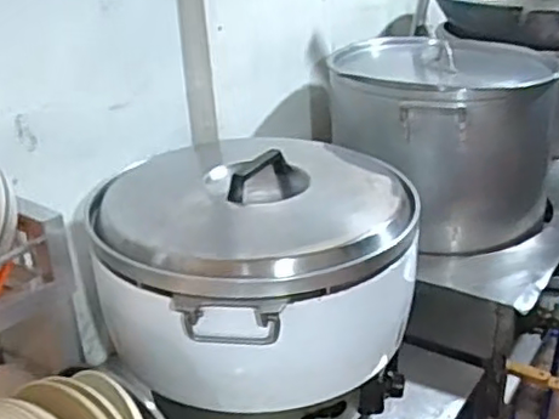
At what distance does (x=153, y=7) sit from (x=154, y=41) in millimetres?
56

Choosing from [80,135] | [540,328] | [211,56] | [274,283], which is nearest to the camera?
[274,283]

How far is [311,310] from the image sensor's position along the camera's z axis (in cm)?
104.8

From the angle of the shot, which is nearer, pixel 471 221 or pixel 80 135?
pixel 80 135

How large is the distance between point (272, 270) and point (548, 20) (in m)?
1.164

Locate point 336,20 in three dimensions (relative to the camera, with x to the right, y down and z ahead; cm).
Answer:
(14.4, -45.4, 180.5)

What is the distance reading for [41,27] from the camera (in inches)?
45.50

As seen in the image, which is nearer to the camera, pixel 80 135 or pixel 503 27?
pixel 80 135

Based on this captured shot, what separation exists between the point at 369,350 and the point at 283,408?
156 millimetres

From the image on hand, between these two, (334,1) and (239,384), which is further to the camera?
(334,1)

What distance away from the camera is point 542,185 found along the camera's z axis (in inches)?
61.65

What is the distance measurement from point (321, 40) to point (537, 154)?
1.893 ft

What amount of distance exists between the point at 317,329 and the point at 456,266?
1.986ft

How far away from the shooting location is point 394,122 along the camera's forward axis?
1.382 meters

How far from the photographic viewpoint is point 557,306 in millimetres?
1675

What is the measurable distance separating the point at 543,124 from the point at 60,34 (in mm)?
940

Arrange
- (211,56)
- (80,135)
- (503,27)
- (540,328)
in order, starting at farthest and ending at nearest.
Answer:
1. (503,27)
2. (540,328)
3. (211,56)
4. (80,135)

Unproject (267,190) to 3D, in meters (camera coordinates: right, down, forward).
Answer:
(-0.016, -0.030, 1.193)

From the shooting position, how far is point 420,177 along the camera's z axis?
1429 millimetres

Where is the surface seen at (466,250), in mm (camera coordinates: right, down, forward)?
(403, 88, 1532)

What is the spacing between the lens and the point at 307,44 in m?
1.704

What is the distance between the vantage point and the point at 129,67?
1310 millimetres

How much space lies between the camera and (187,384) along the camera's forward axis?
41.14 inches
